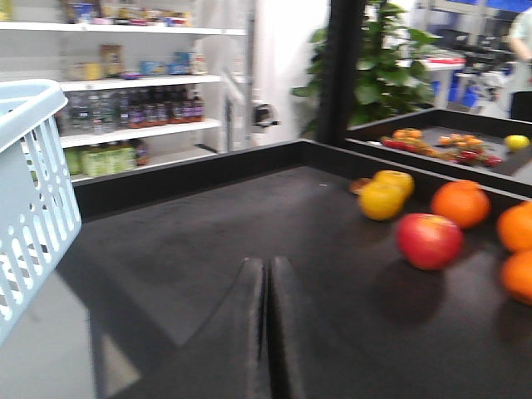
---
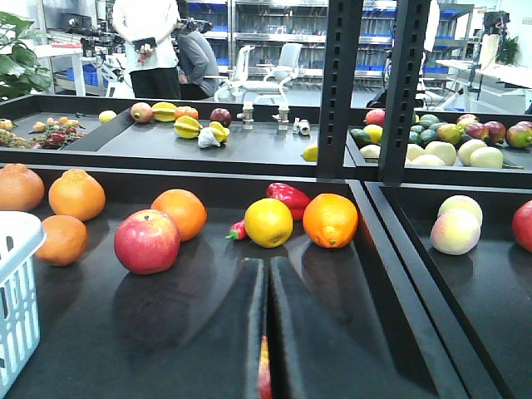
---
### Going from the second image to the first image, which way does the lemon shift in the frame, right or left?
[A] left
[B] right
B

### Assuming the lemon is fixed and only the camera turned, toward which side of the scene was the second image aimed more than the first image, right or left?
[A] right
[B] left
A

